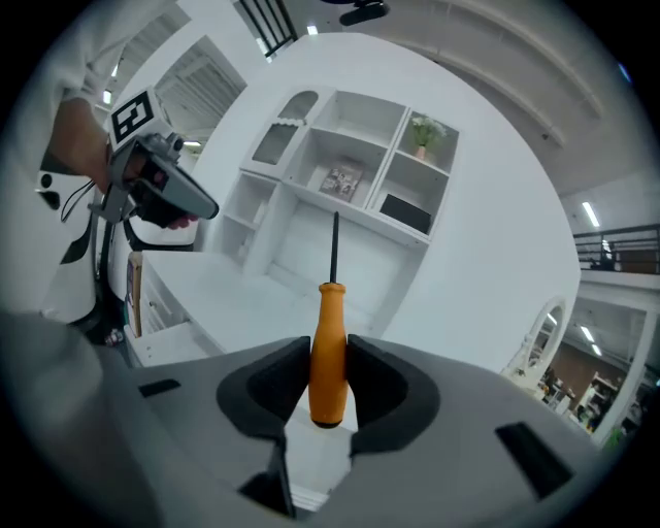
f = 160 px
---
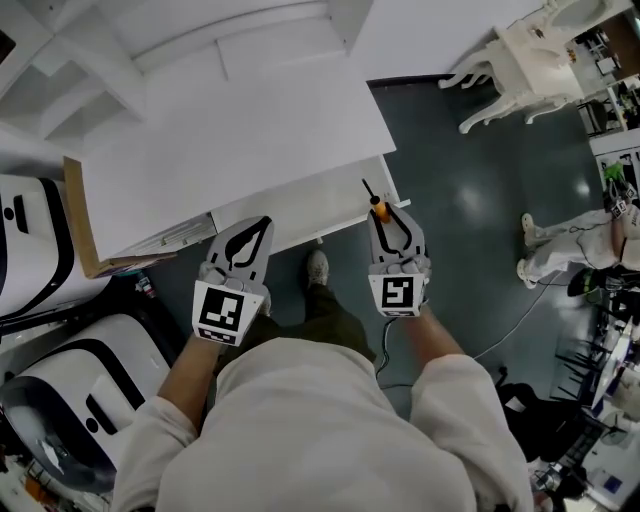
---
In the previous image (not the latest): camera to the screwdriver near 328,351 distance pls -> Approx. 3.3 in.
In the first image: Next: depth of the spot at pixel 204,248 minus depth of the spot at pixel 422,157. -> Approx. 16.8 in.
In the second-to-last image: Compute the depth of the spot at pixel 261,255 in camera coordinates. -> Approx. 30.7 in.
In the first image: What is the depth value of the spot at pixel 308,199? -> Approx. 30.6 in.
